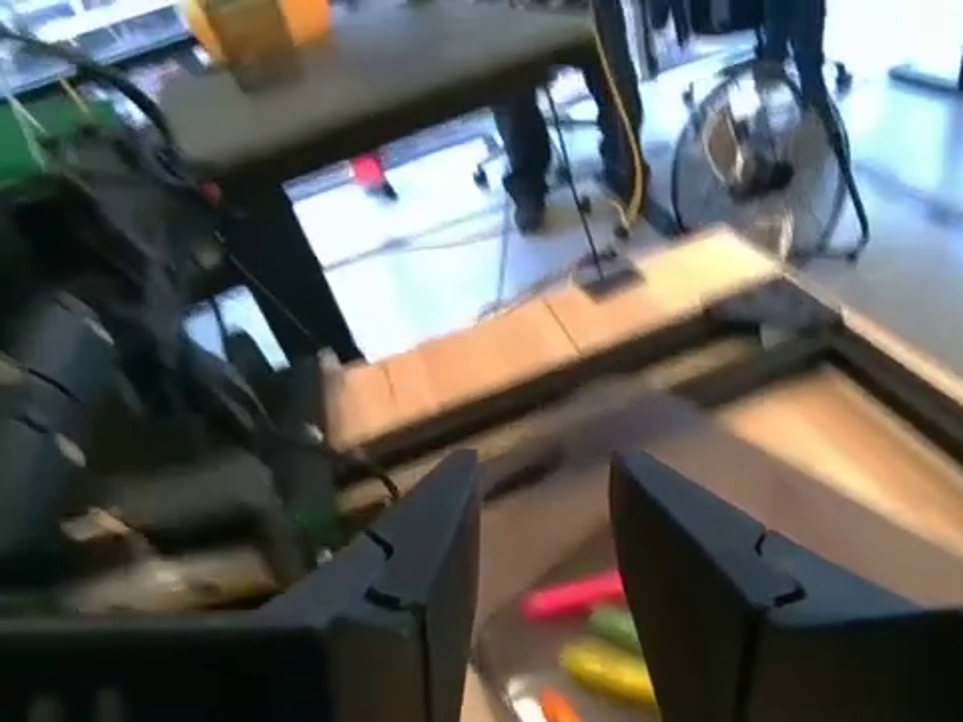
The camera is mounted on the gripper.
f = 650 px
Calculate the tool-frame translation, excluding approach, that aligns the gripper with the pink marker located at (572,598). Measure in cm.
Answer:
Right: 2.7 cm, down: 14.3 cm.
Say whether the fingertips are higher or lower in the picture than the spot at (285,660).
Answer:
Higher.
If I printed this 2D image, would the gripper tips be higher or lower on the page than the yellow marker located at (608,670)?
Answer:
Higher.
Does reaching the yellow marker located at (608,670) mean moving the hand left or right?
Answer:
Right.
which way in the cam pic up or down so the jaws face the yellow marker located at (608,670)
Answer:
Down.
